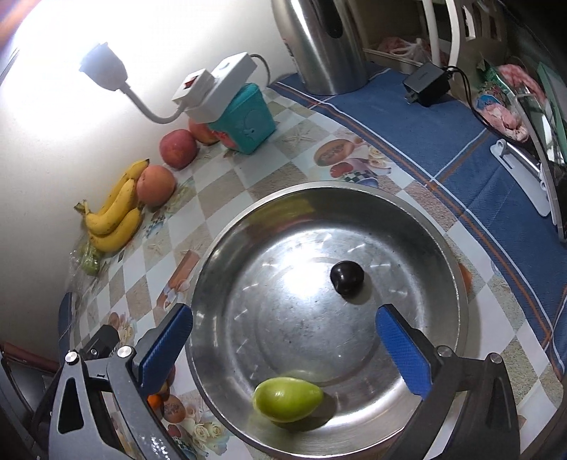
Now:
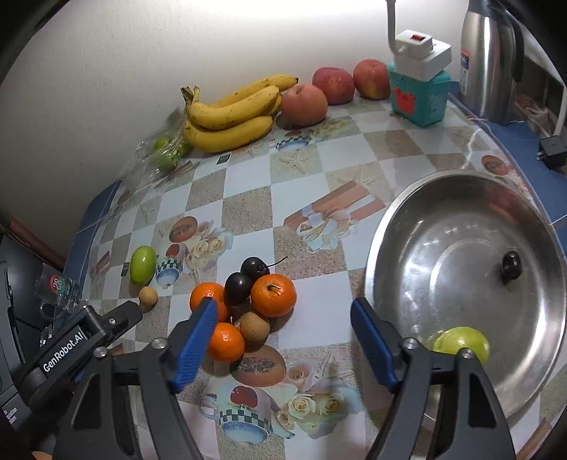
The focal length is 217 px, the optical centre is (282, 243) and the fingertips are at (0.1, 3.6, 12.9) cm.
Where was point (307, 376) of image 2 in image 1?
[196, 412]
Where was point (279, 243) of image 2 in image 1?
[157, 320]
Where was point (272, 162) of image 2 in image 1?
[144, 252]
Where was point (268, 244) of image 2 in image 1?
[152, 323]
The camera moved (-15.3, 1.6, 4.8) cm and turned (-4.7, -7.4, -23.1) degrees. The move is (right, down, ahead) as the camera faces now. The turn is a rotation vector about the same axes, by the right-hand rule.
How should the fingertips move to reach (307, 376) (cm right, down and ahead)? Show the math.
Same point in image 1: (196, 412)
Lens distortion: too large to triangulate
Estimated depth ≈ 14.9 cm
Right of the camera ≈ 2.0 cm
Down from the camera ≈ 10.6 cm
Offset = (right, down, depth) − fingertips = (2.0, 10.6, 14.9) − (0.1, 3.6, 12.9) = (1.9, 7.0, 2.0) cm
If I closed now, would that point be between the fingertips? no
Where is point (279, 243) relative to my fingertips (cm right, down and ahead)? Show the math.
Same point in image 1: (157, 320)
Lens distortion: too large to triangulate
Estimated depth ≈ 21.7 cm
Right of the camera = (x − centre x) × depth / focal length = (279 − 282) × 21.7 / 217 = -0.3 cm
Down from the camera = (y − centre y) × depth / focal length = (243 − 243) × 21.7 / 217 = 0.0 cm
Offset = (right, down, depth) − fingertips = (-0.3, 0.0, 21.7) − (0.1, 3.6, 12.9) = (-0.4, -3.6, 8.8) cm
If I closed now, would that point be between the fingertips? no
